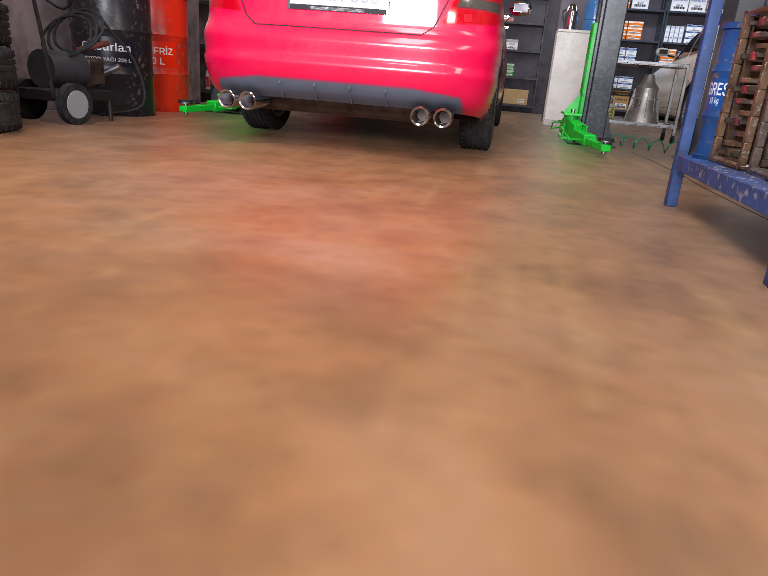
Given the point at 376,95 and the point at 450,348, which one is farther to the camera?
the point at 376,95

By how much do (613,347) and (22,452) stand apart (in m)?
0.944

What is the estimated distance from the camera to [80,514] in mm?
620

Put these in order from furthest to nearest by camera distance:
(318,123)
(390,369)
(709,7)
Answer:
(318,123) → (709,7) → (390,369)

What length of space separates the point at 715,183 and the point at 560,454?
1.672 meters

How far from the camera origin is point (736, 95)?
89.72 inches

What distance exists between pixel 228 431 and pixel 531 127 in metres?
6.877

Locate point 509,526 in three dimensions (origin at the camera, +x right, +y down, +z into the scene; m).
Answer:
(0.133, 0.253, 0.652)

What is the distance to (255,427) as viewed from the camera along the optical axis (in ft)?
2.600

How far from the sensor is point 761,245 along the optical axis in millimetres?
2053

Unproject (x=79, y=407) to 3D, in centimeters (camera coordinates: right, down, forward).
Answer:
(-39.9, 15.7, 80.5)

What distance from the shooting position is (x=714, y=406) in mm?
944

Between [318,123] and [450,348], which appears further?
[318,123]

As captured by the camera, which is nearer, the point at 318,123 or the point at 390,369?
the point at 390,369

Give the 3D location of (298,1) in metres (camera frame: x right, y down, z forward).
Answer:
(-0.458, -1.534, 3.291)

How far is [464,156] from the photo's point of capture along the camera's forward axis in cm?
383.1

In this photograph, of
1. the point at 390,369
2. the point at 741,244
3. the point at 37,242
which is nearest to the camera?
the point at 390,369

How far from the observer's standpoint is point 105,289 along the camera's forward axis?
1.213 m

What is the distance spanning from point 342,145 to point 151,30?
203.4 cm

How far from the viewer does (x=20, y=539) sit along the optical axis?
0.582m

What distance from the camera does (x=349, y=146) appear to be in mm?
3868

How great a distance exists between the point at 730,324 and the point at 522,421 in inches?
27.73

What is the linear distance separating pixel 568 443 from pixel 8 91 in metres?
3.487
